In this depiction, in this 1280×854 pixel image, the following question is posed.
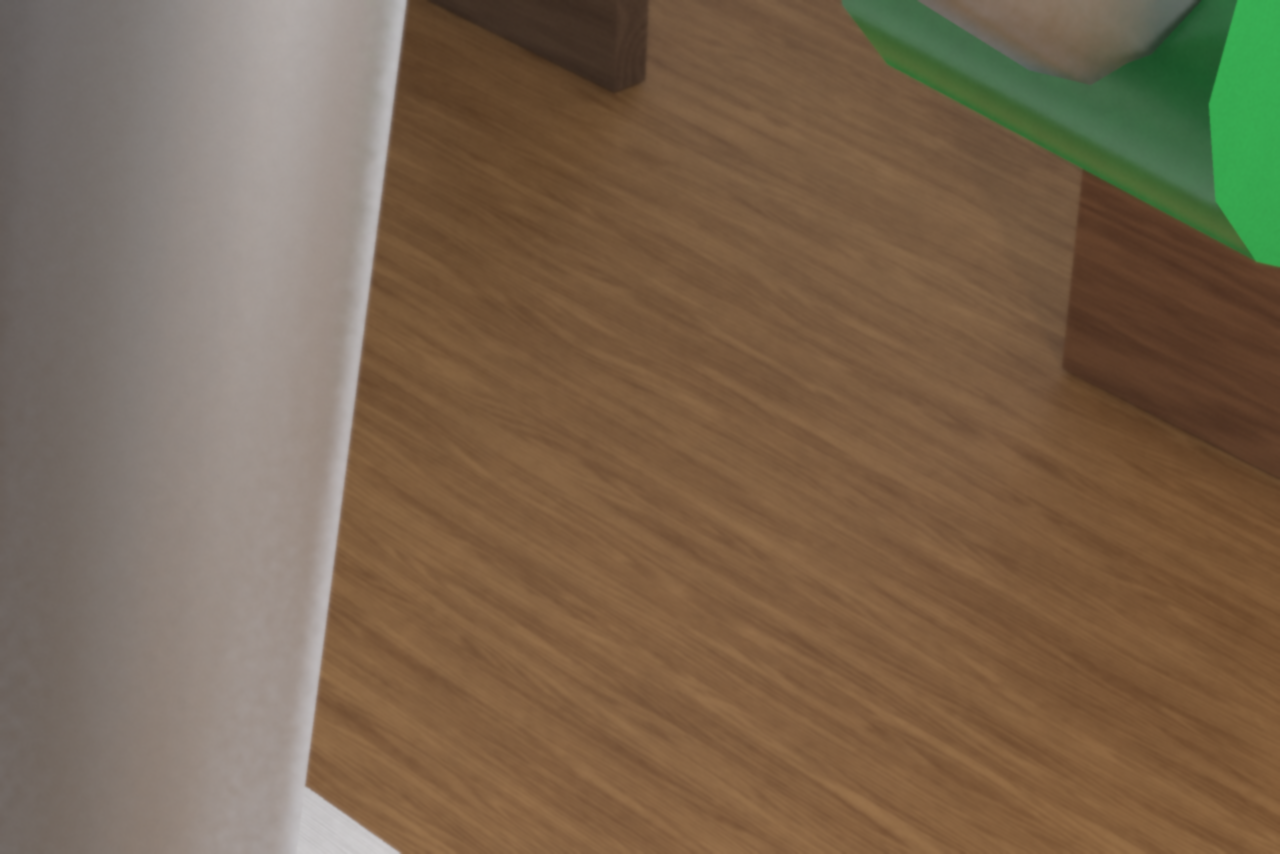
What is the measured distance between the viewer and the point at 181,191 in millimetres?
461

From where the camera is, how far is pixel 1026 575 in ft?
8.29

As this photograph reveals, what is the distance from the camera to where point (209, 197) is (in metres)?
0.46

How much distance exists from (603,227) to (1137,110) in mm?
2264

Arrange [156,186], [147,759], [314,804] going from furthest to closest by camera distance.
[314,804] → [147,759] → [156,186]

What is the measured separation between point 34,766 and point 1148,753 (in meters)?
1.91

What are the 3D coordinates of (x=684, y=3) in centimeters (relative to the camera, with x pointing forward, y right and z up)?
(328.7, 3.8, 35.9)

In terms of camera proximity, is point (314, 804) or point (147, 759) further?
point (314, 804)

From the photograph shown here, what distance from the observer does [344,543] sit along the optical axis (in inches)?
99.60

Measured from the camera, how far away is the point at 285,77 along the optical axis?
46.1cm

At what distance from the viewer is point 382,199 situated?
9.692 feet

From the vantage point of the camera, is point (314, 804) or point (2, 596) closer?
point (2, 596)

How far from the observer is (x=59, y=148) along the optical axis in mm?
457

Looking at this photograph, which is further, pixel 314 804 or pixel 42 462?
pixel 314 804

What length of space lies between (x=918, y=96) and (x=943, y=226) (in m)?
0.23

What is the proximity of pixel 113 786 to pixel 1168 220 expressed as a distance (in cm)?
218.8

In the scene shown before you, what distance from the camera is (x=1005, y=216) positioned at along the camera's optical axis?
2.97m

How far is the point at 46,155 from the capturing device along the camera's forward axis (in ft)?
1.50

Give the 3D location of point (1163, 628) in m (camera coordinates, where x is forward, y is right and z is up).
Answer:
(2.478, 0.335, -0.129)

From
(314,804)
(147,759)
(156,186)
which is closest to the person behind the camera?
(156,186)

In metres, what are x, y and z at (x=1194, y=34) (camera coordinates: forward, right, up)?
(0.651, 0.093, 0.066)

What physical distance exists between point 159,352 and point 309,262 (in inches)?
0.87
